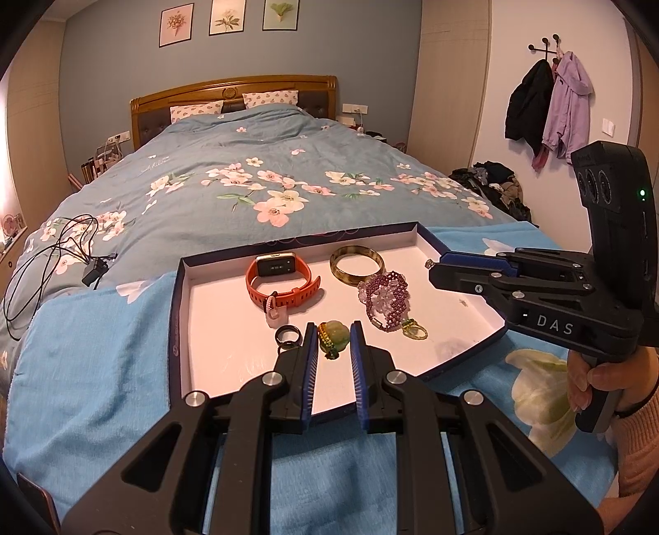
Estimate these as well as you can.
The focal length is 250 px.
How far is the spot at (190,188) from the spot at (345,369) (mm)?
563 millimetres
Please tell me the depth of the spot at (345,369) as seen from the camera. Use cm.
19.0 centimetres
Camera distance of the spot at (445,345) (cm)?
21.1 centimetres
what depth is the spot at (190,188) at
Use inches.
20.9 inches
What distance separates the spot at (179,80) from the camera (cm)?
138.3 centimetres
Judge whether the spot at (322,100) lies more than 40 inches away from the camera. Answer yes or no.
yes
